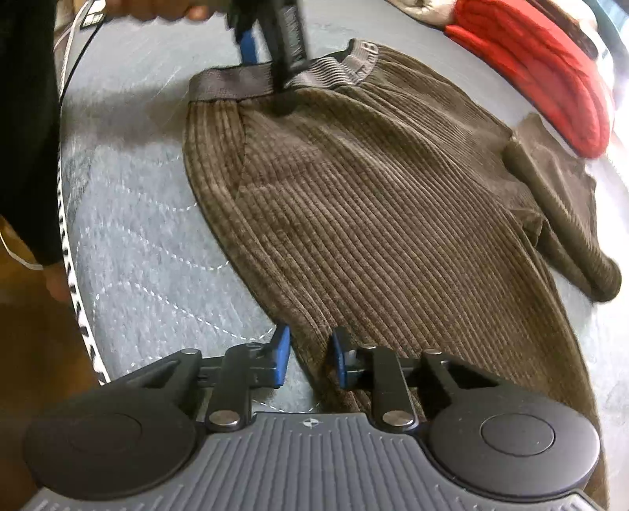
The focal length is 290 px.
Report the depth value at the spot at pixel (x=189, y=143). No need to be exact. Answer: It's about 9 inches away.
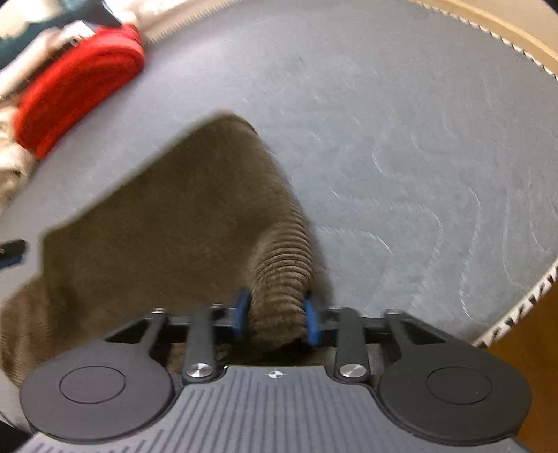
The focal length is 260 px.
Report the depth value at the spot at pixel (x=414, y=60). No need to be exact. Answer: It's about 12 inches away.
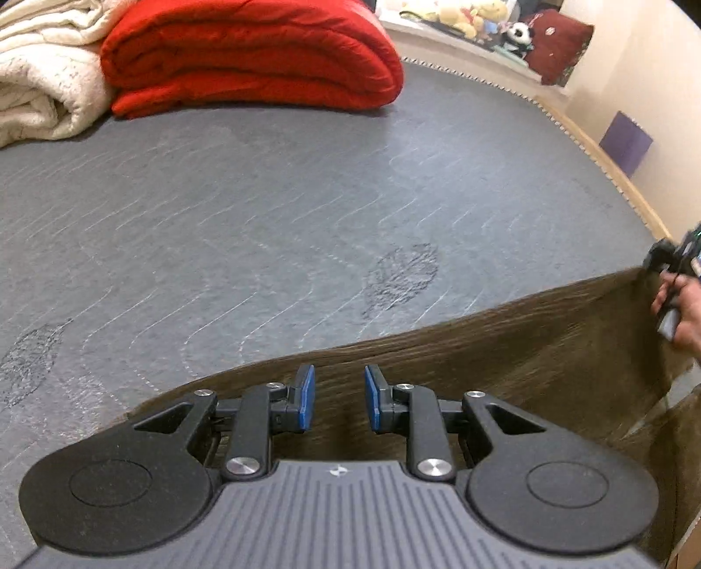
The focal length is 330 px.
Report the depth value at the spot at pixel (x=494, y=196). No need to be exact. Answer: It's about 21 inches away.
